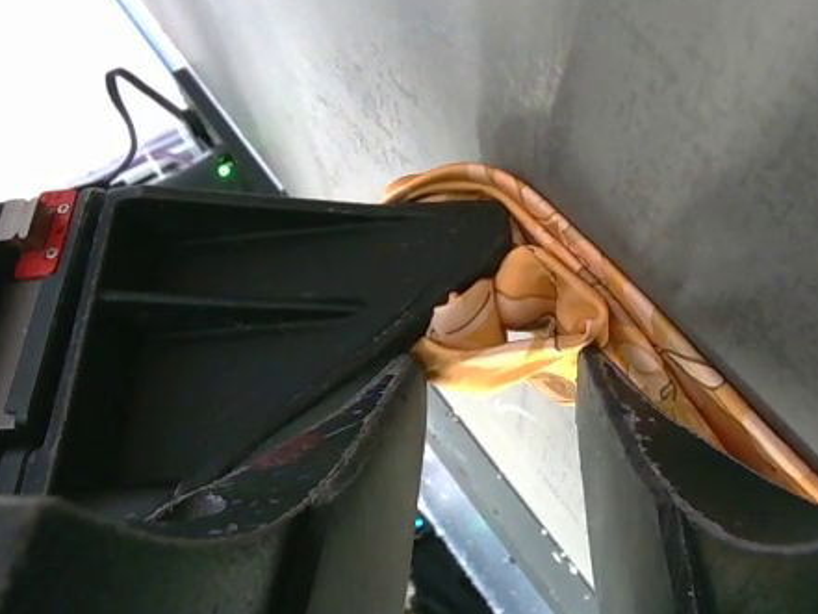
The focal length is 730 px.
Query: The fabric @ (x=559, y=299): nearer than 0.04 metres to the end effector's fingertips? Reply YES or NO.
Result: YES
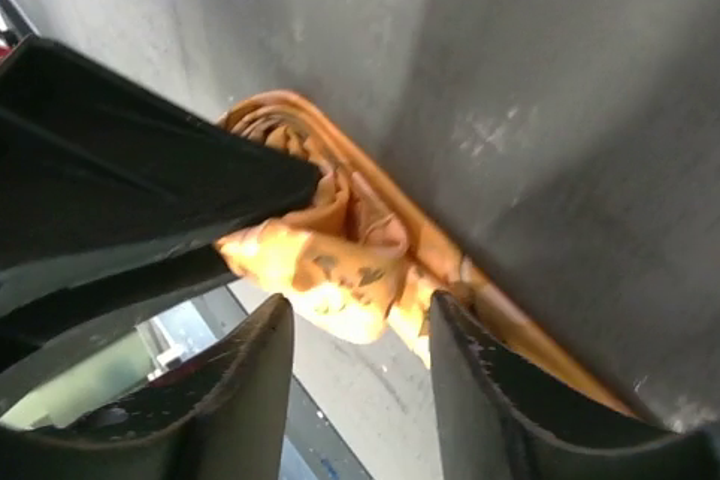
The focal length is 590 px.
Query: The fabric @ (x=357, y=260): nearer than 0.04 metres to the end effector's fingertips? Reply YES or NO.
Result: YES
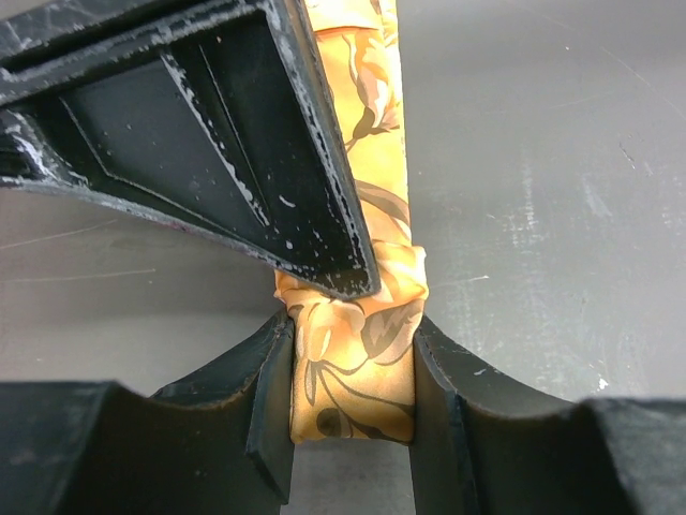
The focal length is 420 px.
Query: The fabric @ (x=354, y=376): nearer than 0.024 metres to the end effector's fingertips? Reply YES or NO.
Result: NO
